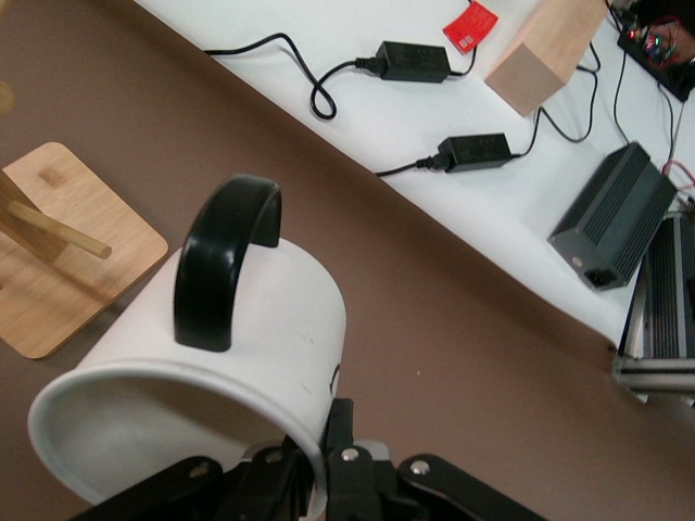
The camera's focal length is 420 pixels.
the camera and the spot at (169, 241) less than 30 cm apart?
no
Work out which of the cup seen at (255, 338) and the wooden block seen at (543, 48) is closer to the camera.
the cup
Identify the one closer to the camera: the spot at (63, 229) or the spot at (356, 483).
the spot at (356, 483)
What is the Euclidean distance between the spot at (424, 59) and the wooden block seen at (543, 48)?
18.2 cm
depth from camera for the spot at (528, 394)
56.9 cm
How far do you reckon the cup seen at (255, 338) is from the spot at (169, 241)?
36.6 cm
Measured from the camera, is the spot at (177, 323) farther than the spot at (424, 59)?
no
